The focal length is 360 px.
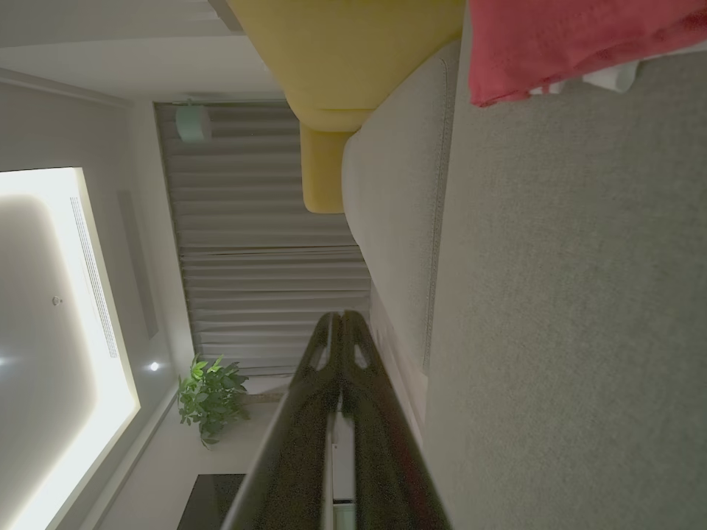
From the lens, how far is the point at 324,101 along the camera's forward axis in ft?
4.231

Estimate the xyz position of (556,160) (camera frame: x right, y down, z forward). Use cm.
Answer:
(10.3, -5.3, 19.2)

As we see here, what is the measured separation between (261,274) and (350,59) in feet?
10.613

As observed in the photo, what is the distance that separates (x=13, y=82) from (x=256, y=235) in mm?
2087

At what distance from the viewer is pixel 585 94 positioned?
172 mm

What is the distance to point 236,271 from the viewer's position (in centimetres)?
375.8

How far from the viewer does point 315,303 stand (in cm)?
392.7

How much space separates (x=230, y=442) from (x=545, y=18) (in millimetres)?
3646

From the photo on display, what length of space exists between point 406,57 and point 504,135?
1.825 feet

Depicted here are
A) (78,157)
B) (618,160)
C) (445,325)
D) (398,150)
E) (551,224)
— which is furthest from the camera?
(78,157)

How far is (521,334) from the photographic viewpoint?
21.7 centimetres

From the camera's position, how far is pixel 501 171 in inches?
9.79

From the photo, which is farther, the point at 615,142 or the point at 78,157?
the point at 78,157

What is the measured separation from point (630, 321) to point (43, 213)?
2.984 meters

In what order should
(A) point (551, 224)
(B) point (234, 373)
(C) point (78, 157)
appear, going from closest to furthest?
(A) point (551, 224)
(C) point (78, 157)
(B) point (234, 373)

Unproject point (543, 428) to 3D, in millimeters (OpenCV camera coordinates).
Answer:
(103, 88, 192)

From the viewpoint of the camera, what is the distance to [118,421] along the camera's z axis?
291.2 centimetres

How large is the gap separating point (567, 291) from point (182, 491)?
330.8 cm

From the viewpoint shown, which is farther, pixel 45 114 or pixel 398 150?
pixel 45 114

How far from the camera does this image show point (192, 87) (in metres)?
2.627

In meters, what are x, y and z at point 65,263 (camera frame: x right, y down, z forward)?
(-2.014, -0.012, 2.430)

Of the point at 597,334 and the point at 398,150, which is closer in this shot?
the point at 597,334

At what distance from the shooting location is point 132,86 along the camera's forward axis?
2501 mm
